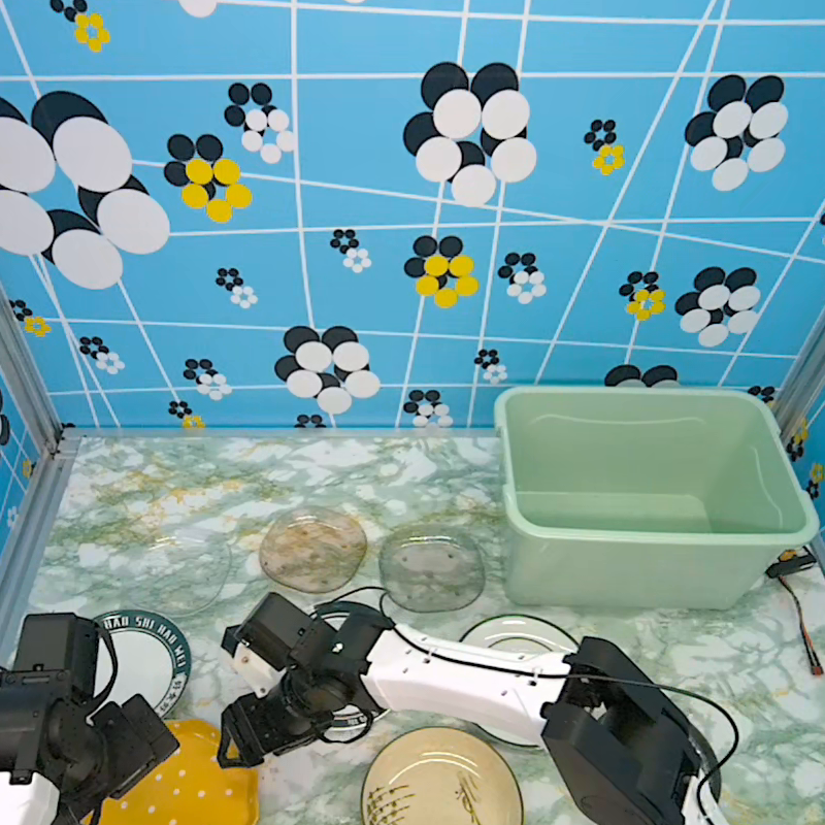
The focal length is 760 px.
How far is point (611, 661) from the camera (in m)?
0.559
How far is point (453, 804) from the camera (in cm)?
85.6
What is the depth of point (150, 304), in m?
1.092
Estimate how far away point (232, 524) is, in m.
1.119
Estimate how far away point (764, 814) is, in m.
0.853
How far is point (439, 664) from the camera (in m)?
0.617
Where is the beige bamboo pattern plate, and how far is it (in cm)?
(442, 807), 85.5 cm
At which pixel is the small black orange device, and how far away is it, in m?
(789, 562), 1.054 m
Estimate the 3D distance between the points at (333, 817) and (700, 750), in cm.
43.3
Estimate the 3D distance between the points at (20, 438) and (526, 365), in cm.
80.5
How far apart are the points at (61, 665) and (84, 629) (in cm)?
4.4
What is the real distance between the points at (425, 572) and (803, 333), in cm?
67.0
